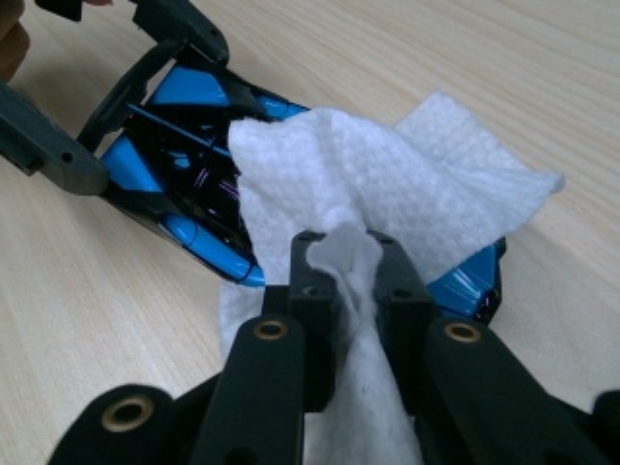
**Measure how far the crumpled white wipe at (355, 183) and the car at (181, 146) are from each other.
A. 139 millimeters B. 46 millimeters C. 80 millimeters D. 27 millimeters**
C.

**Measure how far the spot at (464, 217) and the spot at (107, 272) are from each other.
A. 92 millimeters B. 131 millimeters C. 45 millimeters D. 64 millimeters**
B.

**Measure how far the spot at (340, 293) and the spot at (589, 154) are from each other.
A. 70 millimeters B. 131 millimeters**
B.

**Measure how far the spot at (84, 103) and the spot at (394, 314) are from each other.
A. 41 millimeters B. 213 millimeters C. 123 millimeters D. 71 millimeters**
B.

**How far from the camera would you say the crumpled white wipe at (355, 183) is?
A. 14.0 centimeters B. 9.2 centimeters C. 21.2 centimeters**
B.

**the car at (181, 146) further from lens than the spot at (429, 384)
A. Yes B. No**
A.

